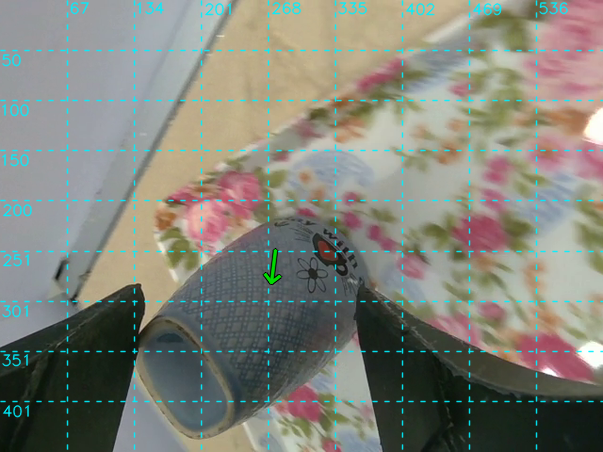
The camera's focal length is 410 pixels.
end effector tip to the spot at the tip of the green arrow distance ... 1.1 cm
